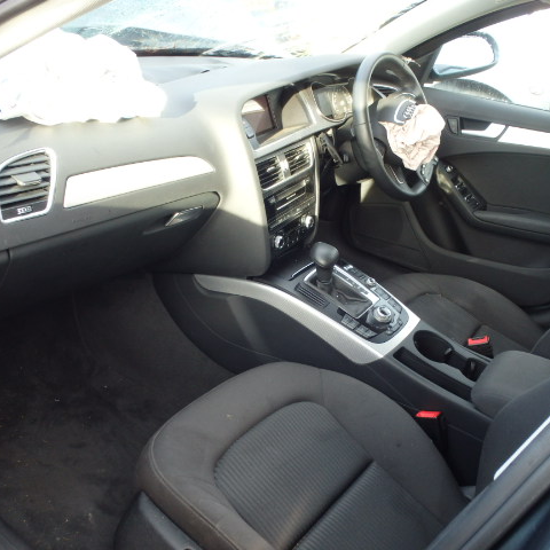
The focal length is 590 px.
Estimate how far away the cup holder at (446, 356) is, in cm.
116.6
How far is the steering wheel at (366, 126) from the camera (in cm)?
144.3
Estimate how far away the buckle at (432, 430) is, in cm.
104.6
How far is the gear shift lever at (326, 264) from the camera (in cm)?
124.5
